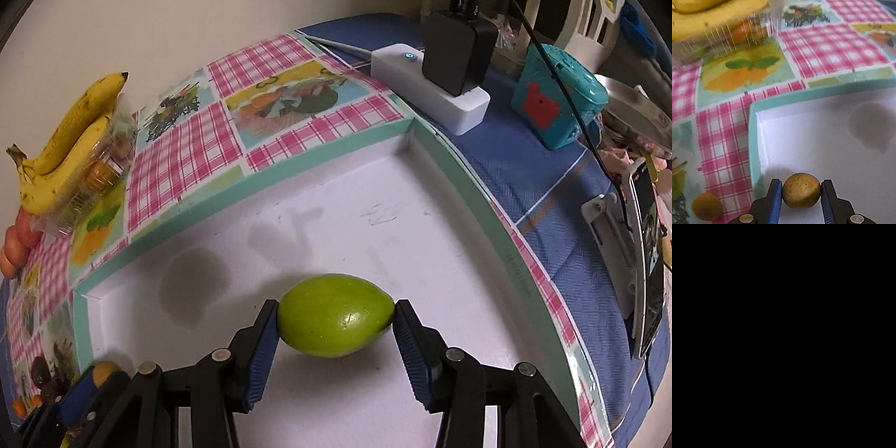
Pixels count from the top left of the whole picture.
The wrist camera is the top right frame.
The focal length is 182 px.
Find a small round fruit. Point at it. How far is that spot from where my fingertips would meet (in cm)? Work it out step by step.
Where the fingertips would meet: at (798, 183), depth: about 13.1 cm
Small round fruit: at (801, 190), depth: about 11.0 cm
Forward = object depth - fingertip depth = 11.0 - 13.1 = -2.1 cm
Right of the fingertips: about 0.2 cm
Down from the fingertips: about -0.1 cm
Distance = sqrt(forward^2 + right^2 + down^2) = sqrt((-2.1)^2 + 0.2^2 + (-0.1)^2) = 2.1 cm
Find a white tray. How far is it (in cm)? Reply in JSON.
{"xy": [855, 94], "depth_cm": 16.4}
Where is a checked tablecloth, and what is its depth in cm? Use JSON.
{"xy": [826, 47], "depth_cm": 21.6}
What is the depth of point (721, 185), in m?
0.149
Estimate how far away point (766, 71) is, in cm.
19.7
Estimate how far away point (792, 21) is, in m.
0.262
